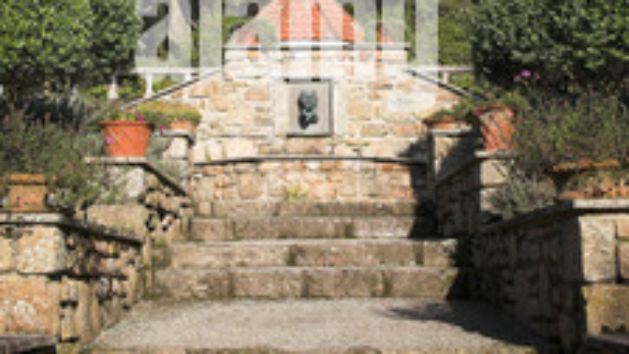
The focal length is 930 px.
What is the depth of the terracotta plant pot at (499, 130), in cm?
744.1
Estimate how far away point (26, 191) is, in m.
4.746
